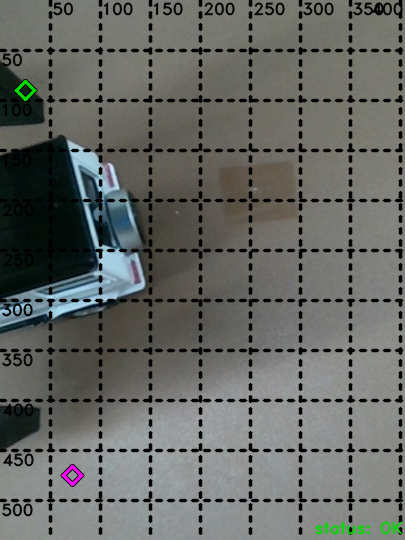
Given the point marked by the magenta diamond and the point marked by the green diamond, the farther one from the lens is the point marked by the magenta diamond.
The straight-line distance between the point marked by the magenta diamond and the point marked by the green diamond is 13.5 centimetres.
